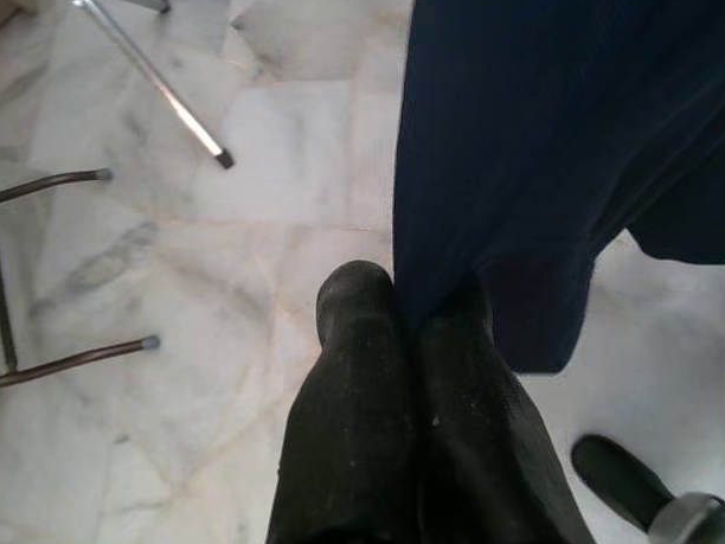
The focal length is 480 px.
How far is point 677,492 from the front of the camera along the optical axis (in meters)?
0.58

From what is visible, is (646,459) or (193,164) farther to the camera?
(193,164)

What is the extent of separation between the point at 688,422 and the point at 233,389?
0.67 m

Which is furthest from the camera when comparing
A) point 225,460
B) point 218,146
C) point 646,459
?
point 218,146

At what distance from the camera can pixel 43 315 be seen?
3.167ft

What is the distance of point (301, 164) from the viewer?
854 millimetres

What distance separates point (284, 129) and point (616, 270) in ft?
1.99

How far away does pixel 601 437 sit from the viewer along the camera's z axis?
61.5 cm

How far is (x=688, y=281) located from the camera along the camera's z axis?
24.45 inches

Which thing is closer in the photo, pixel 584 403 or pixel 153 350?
pixel 584 403

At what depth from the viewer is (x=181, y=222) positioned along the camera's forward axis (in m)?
0.91

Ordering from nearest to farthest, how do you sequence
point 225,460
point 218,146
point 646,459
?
point 646,459 → point 225,460 → point 218,146

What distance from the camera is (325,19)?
897 millimetres

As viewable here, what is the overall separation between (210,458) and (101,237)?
0.50m

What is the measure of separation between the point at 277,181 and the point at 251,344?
29.6 centimetres

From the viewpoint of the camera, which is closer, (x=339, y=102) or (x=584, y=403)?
(x=584, y=403)

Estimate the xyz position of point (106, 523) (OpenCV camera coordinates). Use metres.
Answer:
(-0.464, 0.455, 0.838)

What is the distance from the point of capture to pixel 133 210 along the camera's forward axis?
0.95m

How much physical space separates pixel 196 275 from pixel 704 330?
80.1 cm

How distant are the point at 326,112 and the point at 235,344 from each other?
449 millimetres

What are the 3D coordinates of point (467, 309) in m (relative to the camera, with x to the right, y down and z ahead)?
(0.016, 0.006, 0.071)

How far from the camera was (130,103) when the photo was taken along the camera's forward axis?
1.01 meters

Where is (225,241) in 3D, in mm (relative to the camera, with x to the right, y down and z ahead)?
(-253, -56, 870)
